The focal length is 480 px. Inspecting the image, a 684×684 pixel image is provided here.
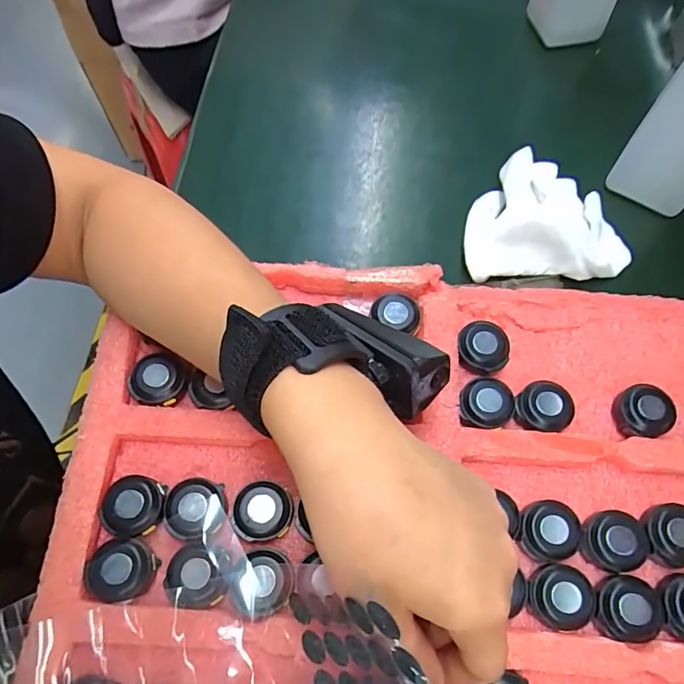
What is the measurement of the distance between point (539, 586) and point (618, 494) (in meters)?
0.071

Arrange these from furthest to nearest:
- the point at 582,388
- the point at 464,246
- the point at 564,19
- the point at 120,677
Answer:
the point at 564,19
the point at 464,246
the point at 582,388
the point at 120,677

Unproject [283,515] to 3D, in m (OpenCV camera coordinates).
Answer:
(-0.029, 0.087, 0.223)

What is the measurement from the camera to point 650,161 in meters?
0.334

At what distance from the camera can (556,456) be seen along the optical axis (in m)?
0.242

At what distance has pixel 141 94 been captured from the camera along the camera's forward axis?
86.4 cm

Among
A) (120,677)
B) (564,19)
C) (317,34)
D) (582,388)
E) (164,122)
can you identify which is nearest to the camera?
(120,677)

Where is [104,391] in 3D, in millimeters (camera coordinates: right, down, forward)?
(-127, 29, 253)

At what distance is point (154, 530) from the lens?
22.6cm

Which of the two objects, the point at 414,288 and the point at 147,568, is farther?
the point at 414,288

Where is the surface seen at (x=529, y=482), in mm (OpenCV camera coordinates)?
(99, 76, 243)

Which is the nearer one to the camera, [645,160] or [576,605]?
[576,605]

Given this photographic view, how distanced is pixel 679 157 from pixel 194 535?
36.6cm

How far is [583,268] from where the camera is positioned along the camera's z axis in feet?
1.020

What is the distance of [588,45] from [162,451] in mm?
462

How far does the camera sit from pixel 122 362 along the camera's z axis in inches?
10.35

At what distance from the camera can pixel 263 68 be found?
70.9 cm

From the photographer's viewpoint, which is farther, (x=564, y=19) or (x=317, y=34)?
(x=317, y=34)

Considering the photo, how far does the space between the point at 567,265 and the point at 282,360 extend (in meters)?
0.224

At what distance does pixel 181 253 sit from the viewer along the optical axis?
0.226m

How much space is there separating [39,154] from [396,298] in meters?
0.187

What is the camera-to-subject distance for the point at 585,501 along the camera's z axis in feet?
0.787

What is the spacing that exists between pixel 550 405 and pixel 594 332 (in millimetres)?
65
